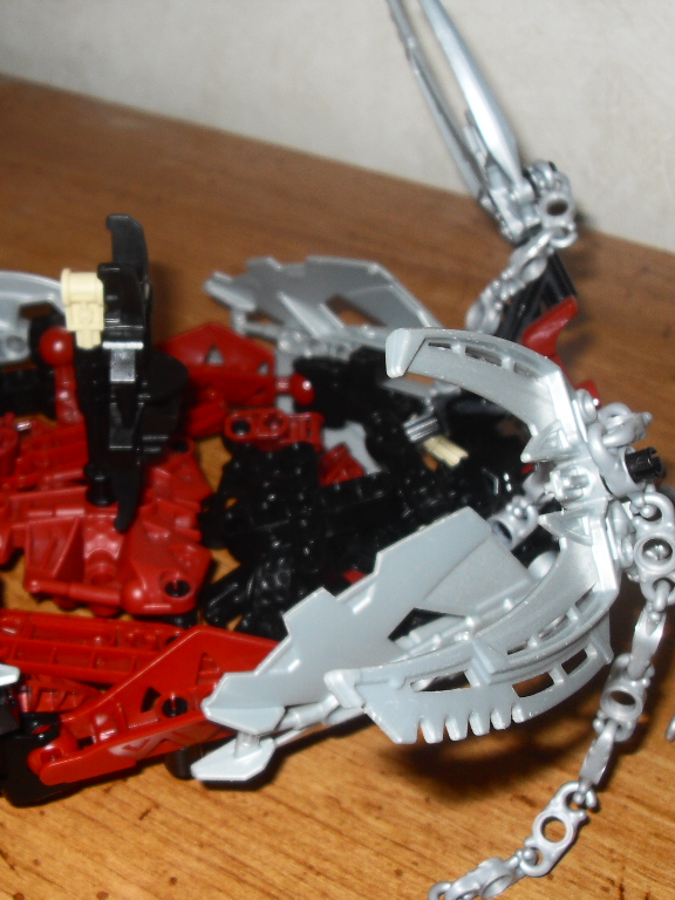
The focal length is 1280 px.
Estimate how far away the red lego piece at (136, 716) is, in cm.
25.4
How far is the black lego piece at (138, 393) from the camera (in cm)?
26.3
